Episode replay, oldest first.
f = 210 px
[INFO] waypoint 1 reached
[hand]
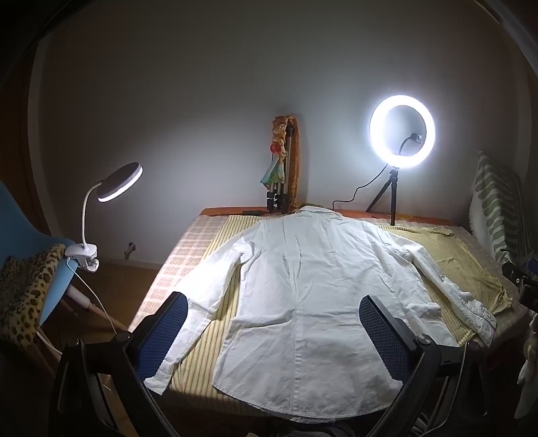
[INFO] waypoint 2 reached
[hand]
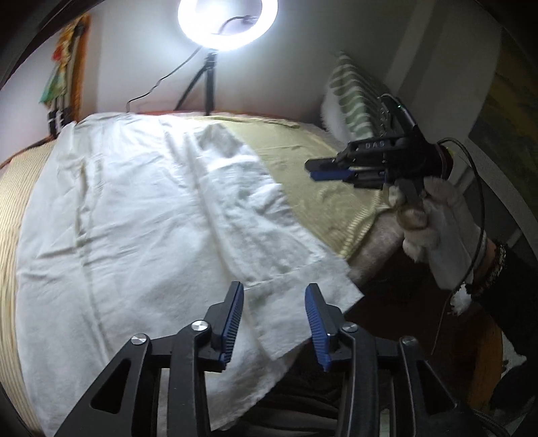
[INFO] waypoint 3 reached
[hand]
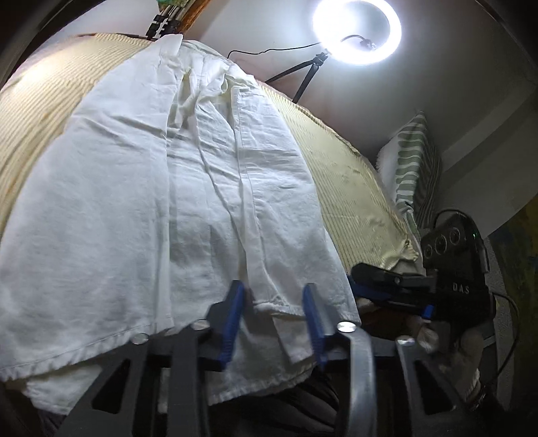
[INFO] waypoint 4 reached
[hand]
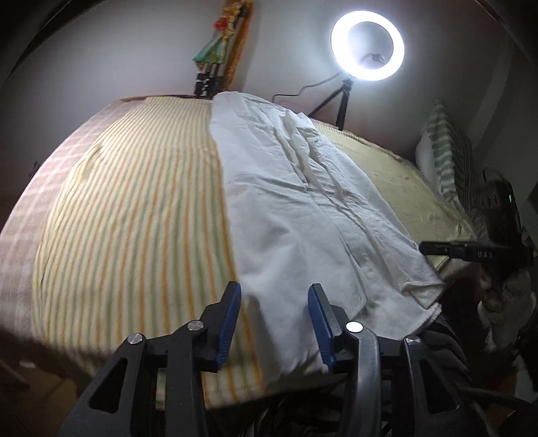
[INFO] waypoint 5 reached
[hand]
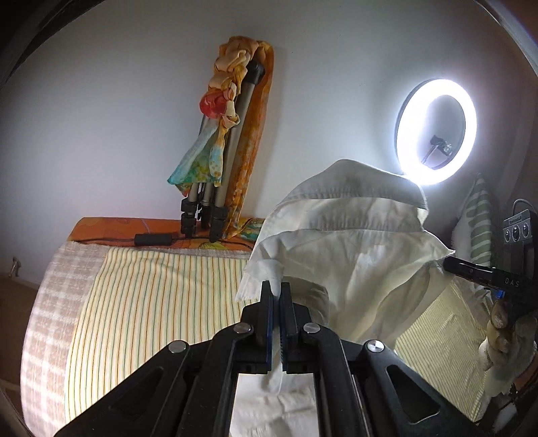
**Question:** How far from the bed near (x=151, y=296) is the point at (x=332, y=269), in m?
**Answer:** 0.233

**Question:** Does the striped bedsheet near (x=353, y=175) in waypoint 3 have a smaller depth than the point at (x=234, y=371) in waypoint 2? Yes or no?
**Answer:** no

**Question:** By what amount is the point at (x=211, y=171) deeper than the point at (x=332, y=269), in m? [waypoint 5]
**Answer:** 0.127

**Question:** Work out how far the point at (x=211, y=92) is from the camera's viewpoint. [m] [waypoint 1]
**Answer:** 0.561

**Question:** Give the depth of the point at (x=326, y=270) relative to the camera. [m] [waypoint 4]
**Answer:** 0.153

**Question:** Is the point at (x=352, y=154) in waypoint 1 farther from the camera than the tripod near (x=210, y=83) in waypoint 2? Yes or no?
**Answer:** yes

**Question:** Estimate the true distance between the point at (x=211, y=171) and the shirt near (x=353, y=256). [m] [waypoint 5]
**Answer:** 0.214

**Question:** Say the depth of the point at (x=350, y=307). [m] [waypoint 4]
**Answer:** 0.135

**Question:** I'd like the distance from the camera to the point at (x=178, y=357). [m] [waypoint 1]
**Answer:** 0.272

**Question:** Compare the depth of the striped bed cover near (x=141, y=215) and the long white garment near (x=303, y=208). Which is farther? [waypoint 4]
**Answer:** long white garment

